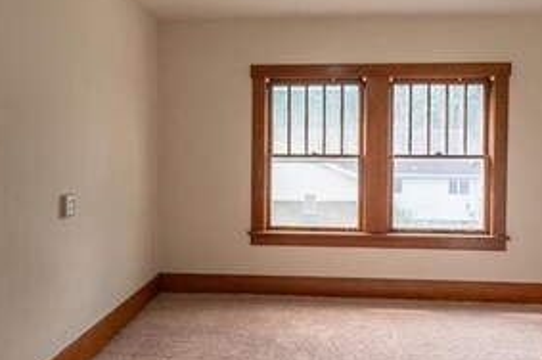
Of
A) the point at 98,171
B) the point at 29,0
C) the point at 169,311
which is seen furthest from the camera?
the point at 169,311

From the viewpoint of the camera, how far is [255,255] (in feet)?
17.0

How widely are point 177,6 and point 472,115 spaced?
2714mm

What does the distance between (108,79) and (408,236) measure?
2829mm

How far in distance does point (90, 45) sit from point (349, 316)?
9.05 feet

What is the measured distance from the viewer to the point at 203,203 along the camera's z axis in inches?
205

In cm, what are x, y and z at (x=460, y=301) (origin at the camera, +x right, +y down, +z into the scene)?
(164, 105, 493)

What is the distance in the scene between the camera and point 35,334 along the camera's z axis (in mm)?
2972

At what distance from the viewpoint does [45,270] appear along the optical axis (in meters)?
3.08

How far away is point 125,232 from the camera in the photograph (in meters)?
4.38

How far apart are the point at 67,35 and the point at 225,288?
8.88 ft

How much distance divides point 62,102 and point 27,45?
471 millimetres

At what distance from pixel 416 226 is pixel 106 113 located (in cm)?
284

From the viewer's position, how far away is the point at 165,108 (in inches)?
205

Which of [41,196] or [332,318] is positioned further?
[332,318]

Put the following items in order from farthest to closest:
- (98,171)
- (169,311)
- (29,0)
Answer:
(169,311)
(98,171)
(29,0)

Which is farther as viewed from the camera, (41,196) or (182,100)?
(182,100)

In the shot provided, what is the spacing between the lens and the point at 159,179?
17.2 feet

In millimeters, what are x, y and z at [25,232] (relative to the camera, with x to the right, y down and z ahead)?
(-1220, 260, 2862)

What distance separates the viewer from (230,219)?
5182 mm

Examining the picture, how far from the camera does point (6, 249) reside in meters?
2.69

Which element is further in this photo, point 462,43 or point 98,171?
point 462,43

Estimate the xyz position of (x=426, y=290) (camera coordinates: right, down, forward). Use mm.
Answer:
(1355, 956, 4969)
